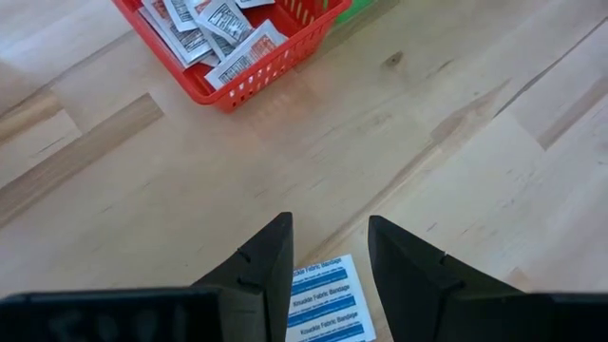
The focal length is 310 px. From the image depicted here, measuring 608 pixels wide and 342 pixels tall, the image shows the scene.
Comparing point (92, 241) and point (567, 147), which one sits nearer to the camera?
point (92, 241)

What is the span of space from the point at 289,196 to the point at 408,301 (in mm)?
146

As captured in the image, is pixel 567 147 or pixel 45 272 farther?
pixel 567 147

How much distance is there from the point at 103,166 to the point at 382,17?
237mm

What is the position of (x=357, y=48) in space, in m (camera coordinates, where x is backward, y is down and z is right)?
(-0.239, -0.098, 0.040)

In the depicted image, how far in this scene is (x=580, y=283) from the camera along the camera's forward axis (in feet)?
0.704

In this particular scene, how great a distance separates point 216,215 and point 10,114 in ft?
0.528

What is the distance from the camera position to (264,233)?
8.8cm

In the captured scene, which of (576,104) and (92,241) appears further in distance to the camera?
(576,104)

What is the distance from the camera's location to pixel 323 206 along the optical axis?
21.4 cm

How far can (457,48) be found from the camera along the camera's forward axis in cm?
24.5

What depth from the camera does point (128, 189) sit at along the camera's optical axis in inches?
8.21

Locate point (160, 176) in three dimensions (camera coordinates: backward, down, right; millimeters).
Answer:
(-212, 1, -101)

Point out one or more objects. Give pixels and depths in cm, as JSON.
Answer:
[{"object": "red bin", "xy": [249, 70], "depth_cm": 17.2}]

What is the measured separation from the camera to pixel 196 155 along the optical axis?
21.6 cm

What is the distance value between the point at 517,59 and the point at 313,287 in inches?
9.46

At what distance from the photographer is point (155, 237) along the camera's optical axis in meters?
0.204

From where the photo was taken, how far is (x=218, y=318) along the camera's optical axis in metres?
0.037
